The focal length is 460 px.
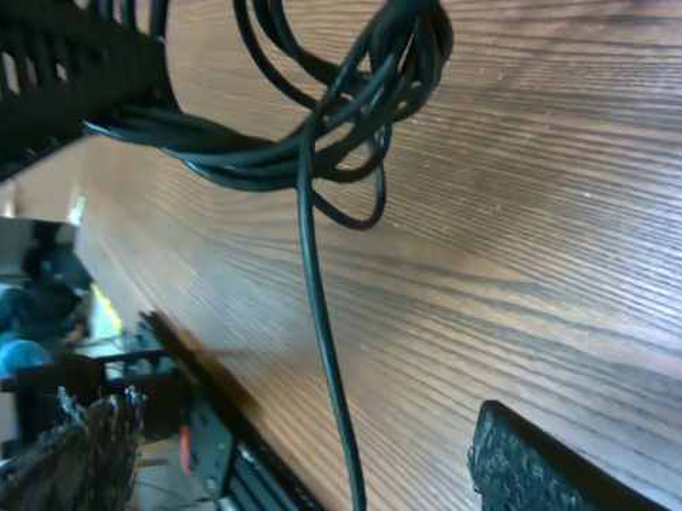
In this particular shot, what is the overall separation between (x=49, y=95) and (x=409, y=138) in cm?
22.0

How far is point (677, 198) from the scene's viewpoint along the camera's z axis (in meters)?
0.19

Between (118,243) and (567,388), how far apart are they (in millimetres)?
639

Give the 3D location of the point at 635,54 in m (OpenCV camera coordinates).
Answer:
(0.128, -0.087, 0.207)

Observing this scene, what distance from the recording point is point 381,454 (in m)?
0.30

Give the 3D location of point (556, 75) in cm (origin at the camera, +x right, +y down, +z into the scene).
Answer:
(10.5, -8.8, 23.0)

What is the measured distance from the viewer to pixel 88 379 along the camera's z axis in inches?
14.15

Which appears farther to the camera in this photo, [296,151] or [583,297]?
[583,297]

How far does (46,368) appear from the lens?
345mm

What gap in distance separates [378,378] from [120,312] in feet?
1.63

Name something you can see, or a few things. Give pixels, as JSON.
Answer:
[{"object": "strand", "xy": [331, 376]}]

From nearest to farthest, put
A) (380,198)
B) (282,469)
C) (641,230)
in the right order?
(641,230) < (380,198) < (282,469)

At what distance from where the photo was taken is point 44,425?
322 millimetres

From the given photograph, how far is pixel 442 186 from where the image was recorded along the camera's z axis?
0.27 metres

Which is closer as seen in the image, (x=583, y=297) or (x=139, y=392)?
(x=583, y=297)

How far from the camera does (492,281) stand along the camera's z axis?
0.818 feet

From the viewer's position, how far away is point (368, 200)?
31.5 centimetres

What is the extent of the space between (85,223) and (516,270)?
79.7 centimetres
